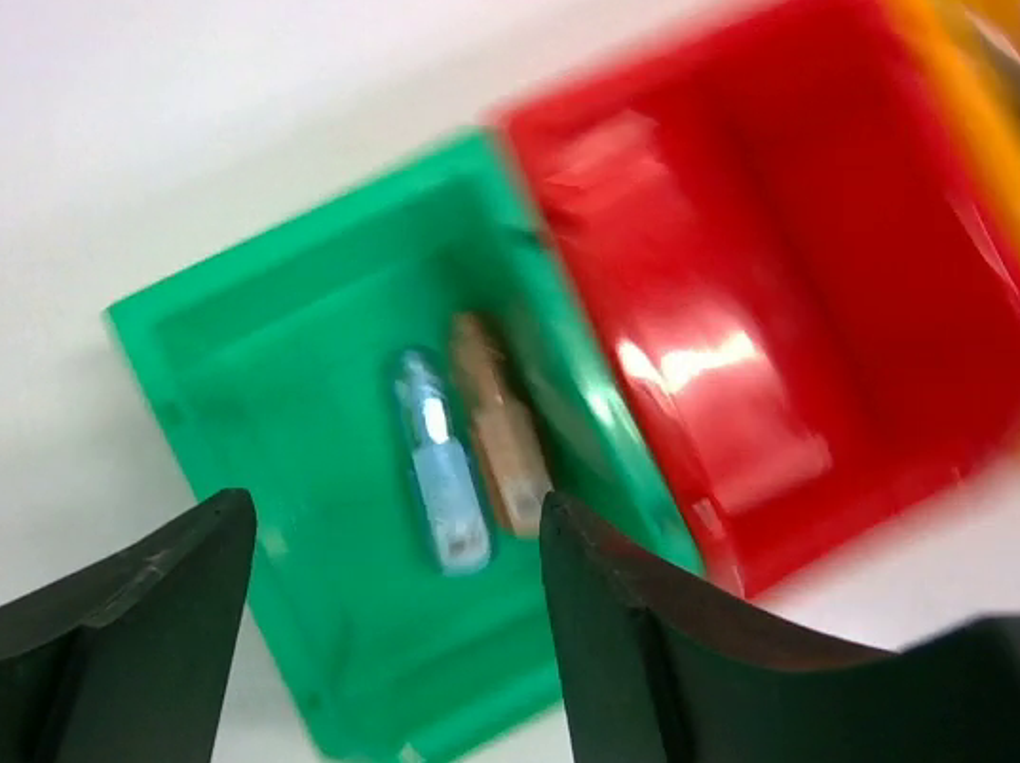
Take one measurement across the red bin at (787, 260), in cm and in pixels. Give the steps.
Actual span: about 16.2 cm
Edge pixels: (686, 44), (905, 506)
Apparent span = sqrt((905 - 686)^2 + (506 - 44)^2) = 511 px
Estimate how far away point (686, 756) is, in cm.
6.8
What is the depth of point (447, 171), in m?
0.205
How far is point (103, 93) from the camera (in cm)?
28.2
